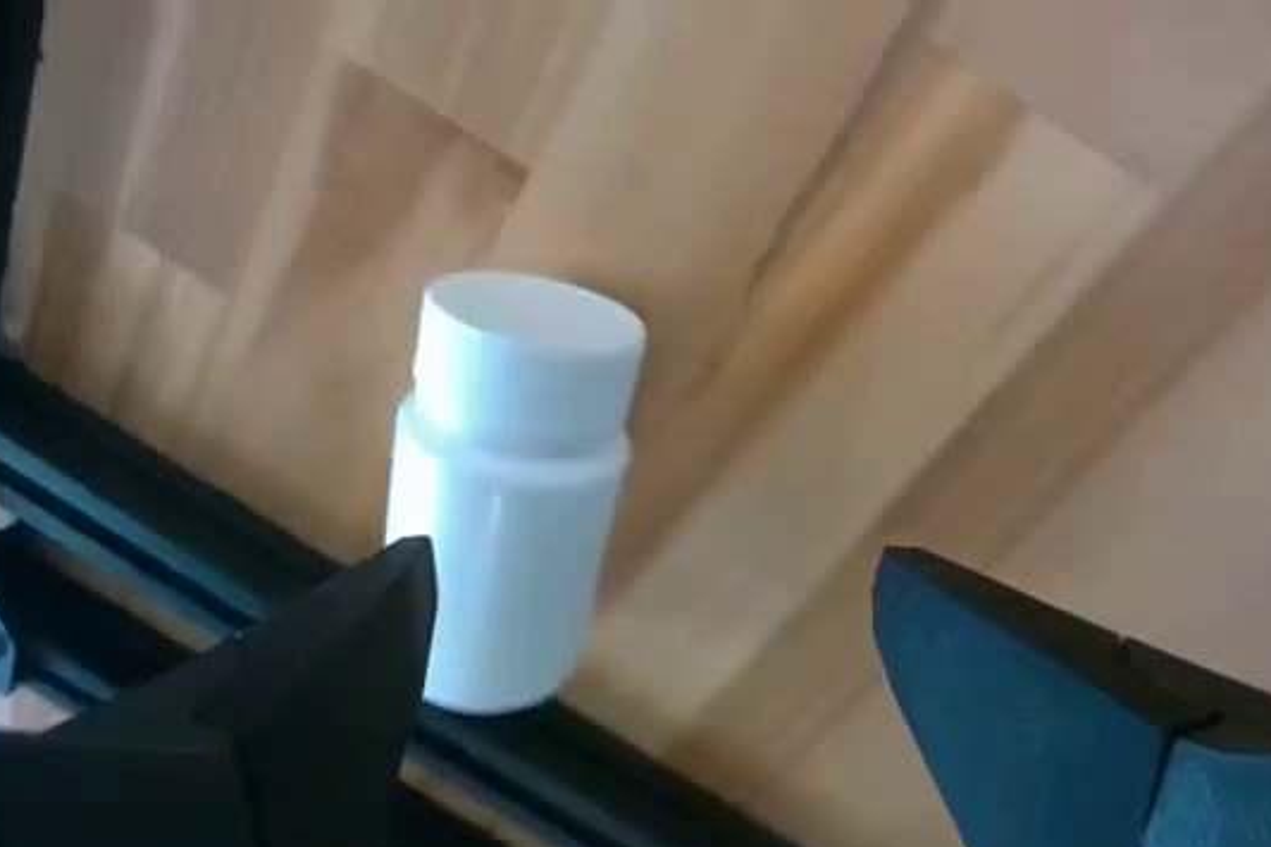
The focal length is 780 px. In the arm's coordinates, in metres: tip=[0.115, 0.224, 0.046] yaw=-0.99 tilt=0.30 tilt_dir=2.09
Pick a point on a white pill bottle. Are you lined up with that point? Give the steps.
White pill bottle: at (509, 487)
Spot straight below the gripper: (704, 461)
Error right in the image ≈ -0.025 m
Error up in the image ≈ 0.008 m (as if seen from straight overhead; perspective puts the point's pixel below the landing spot)
Image right, in the arm's axes = (cos(yaw), sin(yaw)) = (cos(-0.99), sin(-0.99)) = (0.549, -0.836)
Image up, in the arm's axes = (-sin(yaw), cos(yaw)) = (0.836, 0.549)
Move = error right × image right + error up × image up = -0.025 × (0.549, -0.836) + 0.008 × (0.836, 0.549) = (-0.007, 0.025) m
New position = tip + move = (0.115, 0.224) + (-0.007, 0.025) = (0.108, 0.249) m
Length of the move = √((-0.007)² + 0.025²) = 0.026 m
Lined up (within 0.02 m)? 0.026 ≥ 0.02, so no
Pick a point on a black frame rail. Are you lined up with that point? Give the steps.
Black frame rail: at (98, 516)
Spot straight below the gripper: (704, 461)
Error right in the image ≈ -0.128 m
Error up in the image ≈ -0.016 m
Image right, in the arm's axes = (cos(yaw), sin(yaw)) = (cos(-0.99), sin(-0.99)) = (0.549, -0.836)
Image up, in the arm's axes = (-sin(yaw), cos(yaw)) = (0.836, 0.549)
Move = error right × image right + error up × image up = -0.128 × (0.549, -0.836) + (-0.016) × (0.836, 0.549) = (-0.084, 0.098) m
New position = tip + move = (0.115, 0.224) + (-0.084, 0.098) = (0.031, 0.322) m
Length of the move = √((-0.084)² + 0.098²) = 0.129 m
Lined up (within 0.02 m)? 0.129 ≥ 0.02, so no
